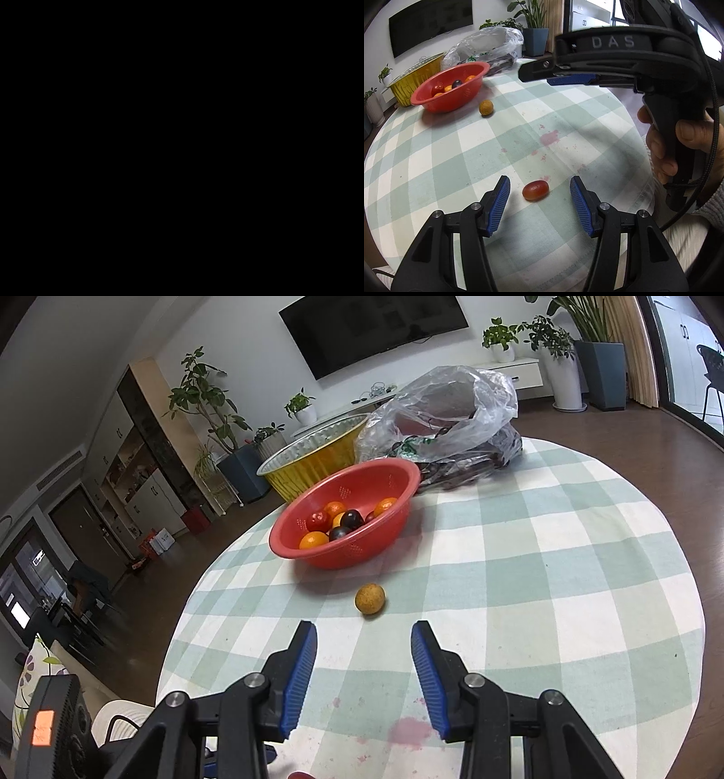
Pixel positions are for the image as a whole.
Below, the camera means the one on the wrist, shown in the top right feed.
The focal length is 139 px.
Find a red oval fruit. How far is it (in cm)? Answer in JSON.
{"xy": [536, 190], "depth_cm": 12.9}
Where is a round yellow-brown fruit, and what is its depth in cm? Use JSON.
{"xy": [486, 107], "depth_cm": 21.2}
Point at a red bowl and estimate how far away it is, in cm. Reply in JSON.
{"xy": [449, 106], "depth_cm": 21.5}
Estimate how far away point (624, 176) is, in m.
0.150
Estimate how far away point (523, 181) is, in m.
0.149
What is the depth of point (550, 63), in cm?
9.5
